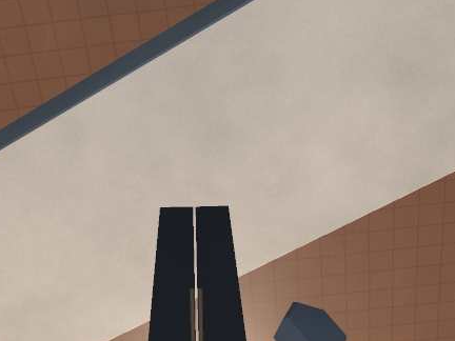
Work out how much the end effector should move sideways and vertically to point at the box at x=230, y=121. A rough figure will do.

Slide 14 millimeters to the right and 17 millimeters up.

Would you need to slide right to line up with the spot at x=355, y=337? True or false?

true

How far is the box at x=230, y=121 in front of your fingers, counting only the gripper's forward direction? A rough figure will do.

Approx. 48 millimeters.

the spot at x=369, y=146 relative to the jaws, all three axes please
A rough figure will do.

The move is 68 millimeters to the right, 6 millimeters up and 47 millimeters forward.

